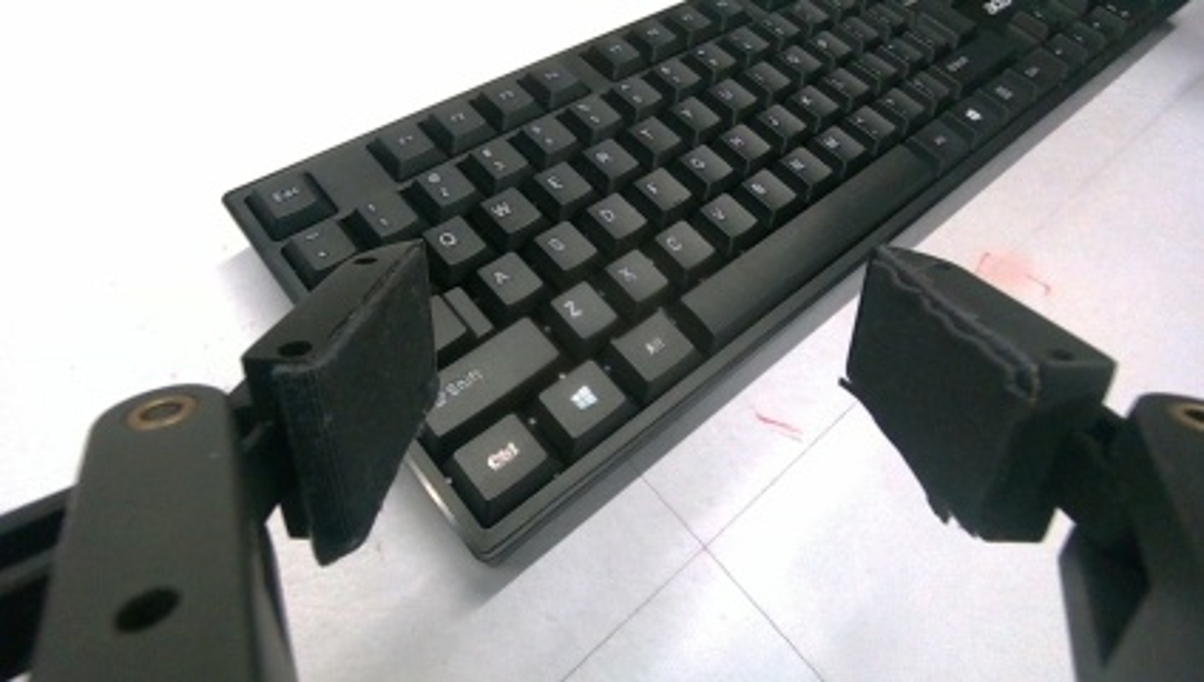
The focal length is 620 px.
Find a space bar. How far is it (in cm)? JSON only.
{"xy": [725, 305], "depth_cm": 16.7}
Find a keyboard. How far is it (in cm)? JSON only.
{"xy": [646, 191], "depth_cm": 18.4}
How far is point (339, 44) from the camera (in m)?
0.24
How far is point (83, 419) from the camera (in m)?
0.15
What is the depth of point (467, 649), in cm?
13.1
